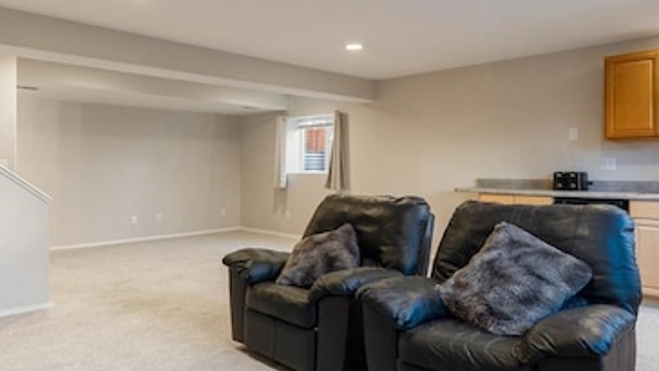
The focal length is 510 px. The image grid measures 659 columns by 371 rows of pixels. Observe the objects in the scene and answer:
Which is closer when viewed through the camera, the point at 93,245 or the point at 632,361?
the point at 632,361

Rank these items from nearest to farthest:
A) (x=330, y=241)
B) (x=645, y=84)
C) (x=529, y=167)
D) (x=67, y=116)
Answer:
(x=330, y=241)
(x=645, y=84)
(x=529, y=167)
(x=67, y=116)

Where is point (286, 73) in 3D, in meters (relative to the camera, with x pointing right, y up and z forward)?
(-0.48, 1.24, 5.62)

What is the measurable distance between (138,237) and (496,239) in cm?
643

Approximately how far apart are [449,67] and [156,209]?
486 centimetres

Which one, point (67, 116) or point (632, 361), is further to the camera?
point (67, 116)

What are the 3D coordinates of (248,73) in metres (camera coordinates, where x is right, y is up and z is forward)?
(-0.83, 1.15, 5.23)

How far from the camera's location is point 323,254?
3.09 metres

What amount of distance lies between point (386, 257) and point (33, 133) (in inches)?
222

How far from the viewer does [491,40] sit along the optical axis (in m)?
4.68

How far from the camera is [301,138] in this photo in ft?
27.3

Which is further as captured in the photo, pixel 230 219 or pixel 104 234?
pixel 230 219

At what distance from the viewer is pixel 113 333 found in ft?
11.6

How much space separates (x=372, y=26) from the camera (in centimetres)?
417

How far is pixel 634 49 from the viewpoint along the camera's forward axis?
15.3 ft

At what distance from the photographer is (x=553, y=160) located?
521 cm

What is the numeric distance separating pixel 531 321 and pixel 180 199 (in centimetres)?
688

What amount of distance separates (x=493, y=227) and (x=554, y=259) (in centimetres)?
41

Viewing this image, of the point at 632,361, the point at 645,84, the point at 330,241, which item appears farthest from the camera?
the point at 645,84

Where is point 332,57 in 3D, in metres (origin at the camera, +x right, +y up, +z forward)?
(0.02, 1.34, 5.34)

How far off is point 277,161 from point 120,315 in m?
4.58

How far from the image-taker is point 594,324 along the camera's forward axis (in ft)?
6.25

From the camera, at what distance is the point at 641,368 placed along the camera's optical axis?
122 inches
